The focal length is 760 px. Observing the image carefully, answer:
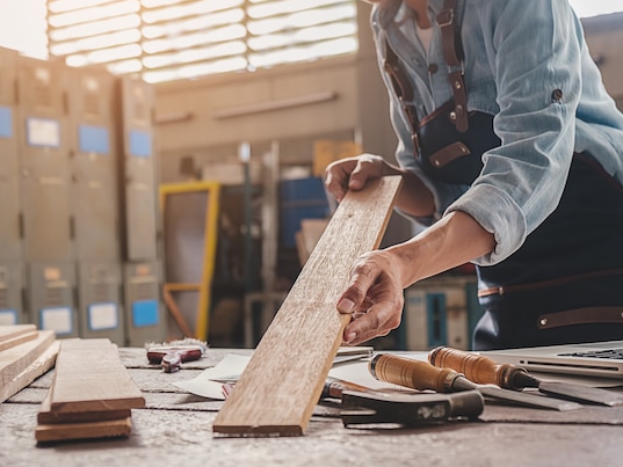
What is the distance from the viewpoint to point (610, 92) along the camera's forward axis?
6.34m

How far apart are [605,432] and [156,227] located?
5174mm

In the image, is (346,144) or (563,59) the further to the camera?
(346,144)

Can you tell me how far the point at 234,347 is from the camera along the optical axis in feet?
22.8

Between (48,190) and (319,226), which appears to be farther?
(319,226)

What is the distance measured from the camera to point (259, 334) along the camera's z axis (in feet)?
23.7

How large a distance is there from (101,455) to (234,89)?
777cm

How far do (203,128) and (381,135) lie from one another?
7.62ft

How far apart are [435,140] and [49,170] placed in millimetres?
3859

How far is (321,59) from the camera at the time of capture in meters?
7.75

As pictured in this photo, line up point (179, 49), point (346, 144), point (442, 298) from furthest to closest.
point (179, 49) → point (346, 144) → point (442, 298)

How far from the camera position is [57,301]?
500cm

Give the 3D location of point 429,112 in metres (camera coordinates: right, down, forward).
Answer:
(0.26, -0.27, 1.69)

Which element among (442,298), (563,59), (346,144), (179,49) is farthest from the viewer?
(179,49)

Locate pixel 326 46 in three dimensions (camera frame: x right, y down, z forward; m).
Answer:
(0.15, -1.91, 7.77)

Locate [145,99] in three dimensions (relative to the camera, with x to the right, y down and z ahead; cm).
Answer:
(-122, -99, 560)

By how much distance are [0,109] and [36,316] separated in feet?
4.34

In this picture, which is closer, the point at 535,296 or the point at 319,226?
the point at 535,296

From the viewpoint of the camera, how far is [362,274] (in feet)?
3.51

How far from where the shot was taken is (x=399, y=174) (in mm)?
1729

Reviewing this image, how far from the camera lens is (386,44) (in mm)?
1705

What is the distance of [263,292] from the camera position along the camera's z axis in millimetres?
7162

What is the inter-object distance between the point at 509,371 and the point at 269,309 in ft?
19.5
